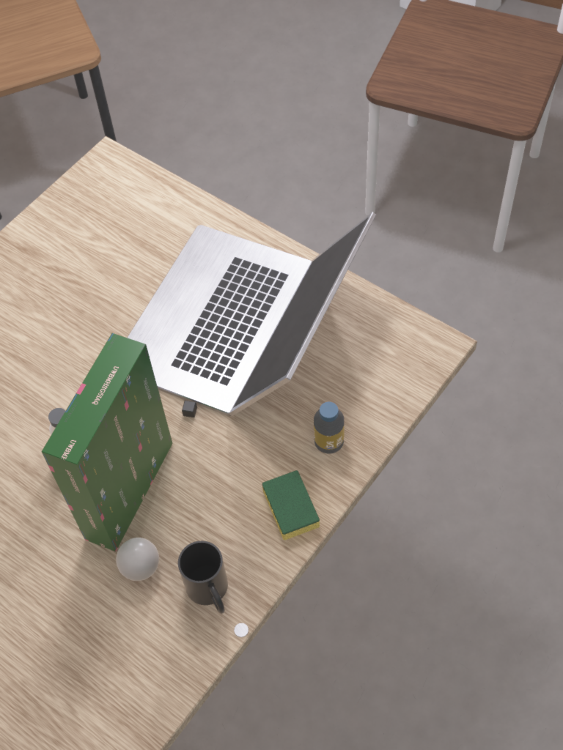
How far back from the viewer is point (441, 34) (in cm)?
277.0

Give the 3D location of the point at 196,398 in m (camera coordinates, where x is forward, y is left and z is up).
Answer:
(1.830, 0.148, -0.041)

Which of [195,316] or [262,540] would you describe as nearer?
[262,540]

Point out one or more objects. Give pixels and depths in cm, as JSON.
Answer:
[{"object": "coin", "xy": [241, 630], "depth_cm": 161.8}, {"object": "laptop", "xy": [238, 316], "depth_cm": 191.9}]

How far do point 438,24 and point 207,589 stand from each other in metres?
1.81

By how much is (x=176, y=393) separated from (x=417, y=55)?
4.420 feet

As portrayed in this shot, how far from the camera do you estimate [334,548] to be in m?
2.51

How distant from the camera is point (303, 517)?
5.525 feet

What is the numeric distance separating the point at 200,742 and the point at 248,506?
80.8cm

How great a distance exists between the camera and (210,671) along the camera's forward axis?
158.8 centimetres

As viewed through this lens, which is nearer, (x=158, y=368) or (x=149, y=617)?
(x=149, y=617)

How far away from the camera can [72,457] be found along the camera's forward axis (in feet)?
4.74

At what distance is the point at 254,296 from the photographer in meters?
1.94

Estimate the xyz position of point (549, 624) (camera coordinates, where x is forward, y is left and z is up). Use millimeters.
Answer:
(2389, -604, -563)

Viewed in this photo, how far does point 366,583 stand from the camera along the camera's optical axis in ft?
8.06

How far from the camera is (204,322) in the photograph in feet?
6.28

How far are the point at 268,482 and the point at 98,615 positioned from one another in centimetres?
33.9

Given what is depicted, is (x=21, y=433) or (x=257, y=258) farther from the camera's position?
(x=257, y=258)
